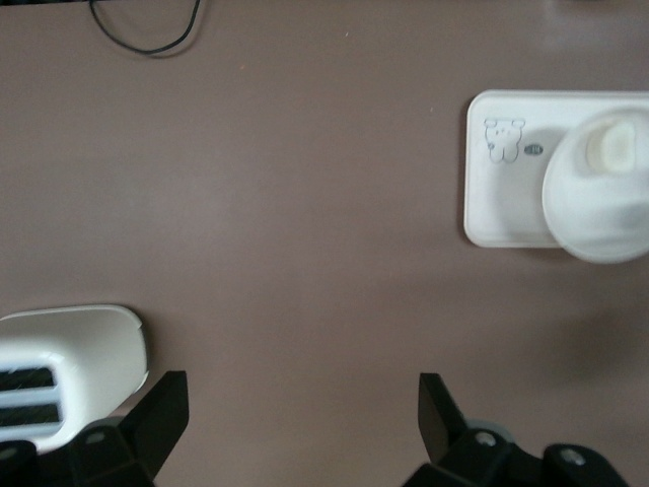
Input: Estimate depth: the cream toaster at (60,355).
Output: Approx. 421 mm
Input: Tell me the distance from the viewpoint to the spot at pixel (220,281).
Output: Approx. 578 mm
Input: Is it more than 230 mm from the camera to the tray at (507,193)? (Y/N)
Output: Y
